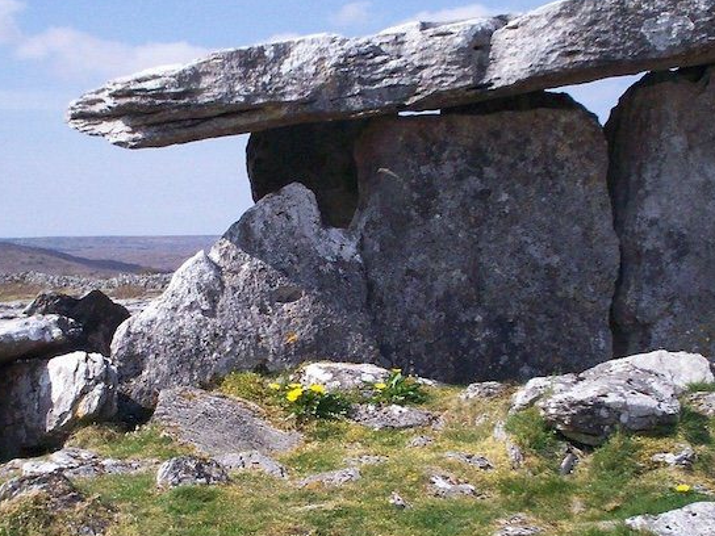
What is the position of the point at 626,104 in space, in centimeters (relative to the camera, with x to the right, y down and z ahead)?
(367, -222, 1612)

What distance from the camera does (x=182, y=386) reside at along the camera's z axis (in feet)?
45.2

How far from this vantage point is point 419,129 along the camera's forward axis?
618 inches

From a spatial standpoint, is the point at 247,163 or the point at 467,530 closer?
the point at 467,530

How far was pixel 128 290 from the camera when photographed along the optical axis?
30.5 metres

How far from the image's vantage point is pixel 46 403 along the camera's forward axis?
1303 cm

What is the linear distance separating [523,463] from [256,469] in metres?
2.69

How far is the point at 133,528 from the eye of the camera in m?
9.77

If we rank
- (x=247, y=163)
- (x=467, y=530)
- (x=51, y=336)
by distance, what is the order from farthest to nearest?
(x=247, y=163) > (x=51, y=336) > (x=467, y=530)

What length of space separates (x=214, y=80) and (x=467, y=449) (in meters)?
5.63

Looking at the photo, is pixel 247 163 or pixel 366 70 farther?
pixel 247 163

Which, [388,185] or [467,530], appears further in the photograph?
[388,185]

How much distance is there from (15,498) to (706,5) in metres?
9.58

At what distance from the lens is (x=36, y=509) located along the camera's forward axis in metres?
10.0

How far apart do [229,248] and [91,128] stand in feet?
7.79

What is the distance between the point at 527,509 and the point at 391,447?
2327mm

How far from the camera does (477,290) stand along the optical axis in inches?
610

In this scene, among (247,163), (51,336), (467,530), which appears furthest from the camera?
(247,163)

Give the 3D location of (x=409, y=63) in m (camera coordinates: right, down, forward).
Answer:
(0.62, -2.48, 14.28)

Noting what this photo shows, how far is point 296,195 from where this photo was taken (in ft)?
50.6

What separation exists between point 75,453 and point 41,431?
1028mm

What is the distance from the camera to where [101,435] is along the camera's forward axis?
41.4ft

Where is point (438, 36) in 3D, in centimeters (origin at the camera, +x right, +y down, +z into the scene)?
(97, -280, 1425)
